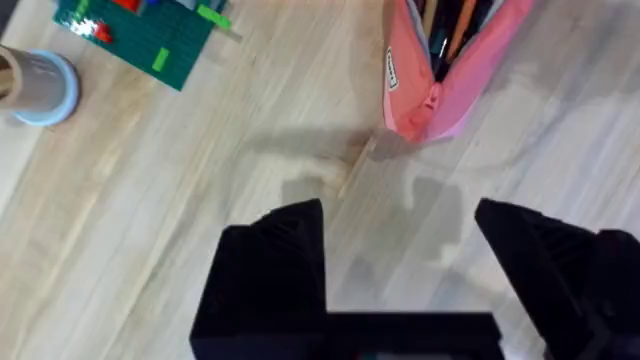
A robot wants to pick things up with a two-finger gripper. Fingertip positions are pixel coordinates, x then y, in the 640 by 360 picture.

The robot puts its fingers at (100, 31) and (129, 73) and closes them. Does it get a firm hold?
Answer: No

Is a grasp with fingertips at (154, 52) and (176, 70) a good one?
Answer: Yes

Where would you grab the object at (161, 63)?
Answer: [[153, 55], [177, 68]]

